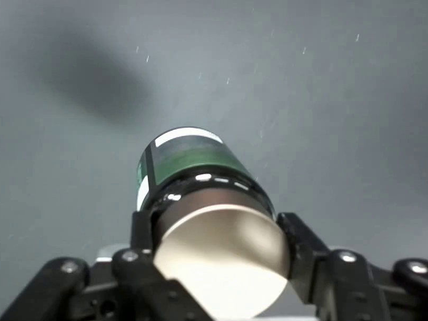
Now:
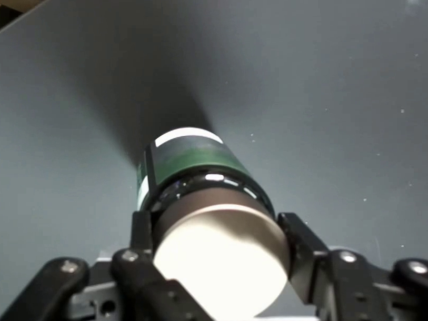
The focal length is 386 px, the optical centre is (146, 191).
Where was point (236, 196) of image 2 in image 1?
moved
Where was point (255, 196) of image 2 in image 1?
moved
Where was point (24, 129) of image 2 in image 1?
out of view
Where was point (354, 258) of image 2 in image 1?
on the gripper
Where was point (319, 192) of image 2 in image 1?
out of view
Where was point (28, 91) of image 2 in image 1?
out of view
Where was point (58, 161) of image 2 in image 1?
out of view
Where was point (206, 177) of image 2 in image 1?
moved
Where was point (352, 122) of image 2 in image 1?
out of view
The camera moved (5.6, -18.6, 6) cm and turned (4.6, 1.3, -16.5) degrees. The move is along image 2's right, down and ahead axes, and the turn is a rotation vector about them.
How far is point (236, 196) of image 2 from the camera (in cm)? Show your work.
Match in image 1: it moved, so can't triangulate
Estimated depth: about 14.9 cm
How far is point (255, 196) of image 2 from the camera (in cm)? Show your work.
Match in image 1: it moved, so can't triangulate
Estimated depth: about 16.2 cm
